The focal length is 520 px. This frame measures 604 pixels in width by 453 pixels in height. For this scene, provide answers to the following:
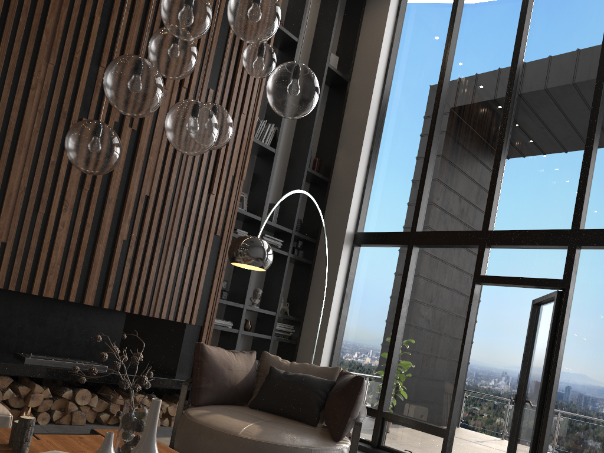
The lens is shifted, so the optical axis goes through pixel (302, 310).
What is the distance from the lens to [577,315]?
15.1 feet

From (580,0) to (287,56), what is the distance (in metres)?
3.11

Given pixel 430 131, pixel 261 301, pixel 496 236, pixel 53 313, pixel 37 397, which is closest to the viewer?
pixel 37 397

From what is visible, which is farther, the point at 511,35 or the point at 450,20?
the point at 450,20

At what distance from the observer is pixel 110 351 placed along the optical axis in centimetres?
244

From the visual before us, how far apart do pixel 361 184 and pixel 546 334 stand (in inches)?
112

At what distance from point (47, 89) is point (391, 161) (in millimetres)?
3894

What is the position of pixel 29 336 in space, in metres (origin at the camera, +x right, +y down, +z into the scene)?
(-2.42, 0.23, 4.59)

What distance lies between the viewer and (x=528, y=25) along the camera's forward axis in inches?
214

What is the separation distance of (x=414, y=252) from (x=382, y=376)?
145cm

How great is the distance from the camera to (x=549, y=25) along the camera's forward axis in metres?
5.29

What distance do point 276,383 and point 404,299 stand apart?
214 centimetres

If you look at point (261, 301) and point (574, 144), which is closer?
point (574, 144)

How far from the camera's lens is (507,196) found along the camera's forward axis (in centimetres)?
527

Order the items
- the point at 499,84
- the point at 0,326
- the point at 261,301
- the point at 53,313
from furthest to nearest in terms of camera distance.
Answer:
the point at 261,301 → the point at 499,84 → the point at 53,313 → the point at 0,326

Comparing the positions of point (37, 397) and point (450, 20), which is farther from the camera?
point (450, 20)

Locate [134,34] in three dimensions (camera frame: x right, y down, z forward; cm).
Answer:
(-147, -243, 454)

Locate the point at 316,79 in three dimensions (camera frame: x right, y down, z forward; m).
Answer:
(0.06, -1.00, 2.25)

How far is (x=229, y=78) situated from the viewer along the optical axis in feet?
17.2

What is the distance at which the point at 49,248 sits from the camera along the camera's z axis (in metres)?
4.21

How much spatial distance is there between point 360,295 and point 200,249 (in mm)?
2138

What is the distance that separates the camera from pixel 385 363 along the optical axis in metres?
5.93

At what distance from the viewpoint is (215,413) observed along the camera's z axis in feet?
12.5
